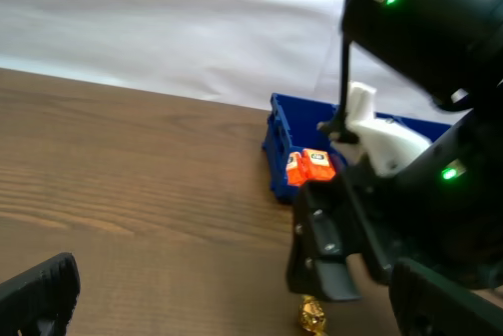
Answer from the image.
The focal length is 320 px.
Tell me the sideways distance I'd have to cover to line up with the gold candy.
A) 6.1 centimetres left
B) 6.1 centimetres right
B
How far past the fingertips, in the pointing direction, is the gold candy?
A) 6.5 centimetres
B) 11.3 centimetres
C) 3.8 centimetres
B
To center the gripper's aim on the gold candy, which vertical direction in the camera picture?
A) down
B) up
A
